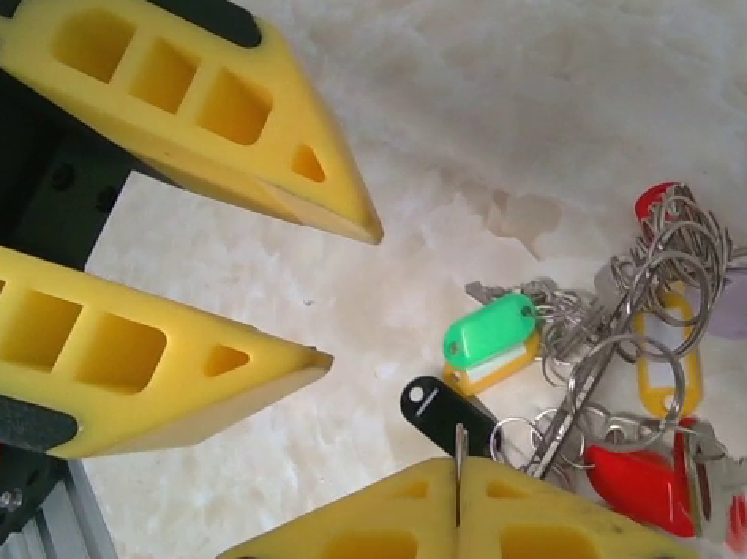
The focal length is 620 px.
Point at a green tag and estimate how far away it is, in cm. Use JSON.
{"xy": [504, 324], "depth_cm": 24.5}
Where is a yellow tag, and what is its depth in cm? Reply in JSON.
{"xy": [654, 371], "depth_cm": 23.0}
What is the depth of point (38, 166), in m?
0.129
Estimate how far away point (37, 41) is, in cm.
9.4
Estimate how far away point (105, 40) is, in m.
0.101
